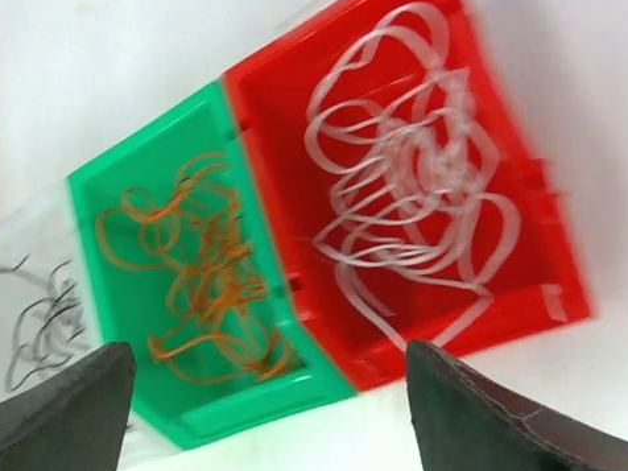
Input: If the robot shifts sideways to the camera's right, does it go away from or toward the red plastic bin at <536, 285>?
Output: Toward
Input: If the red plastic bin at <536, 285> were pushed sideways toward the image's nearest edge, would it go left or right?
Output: Right
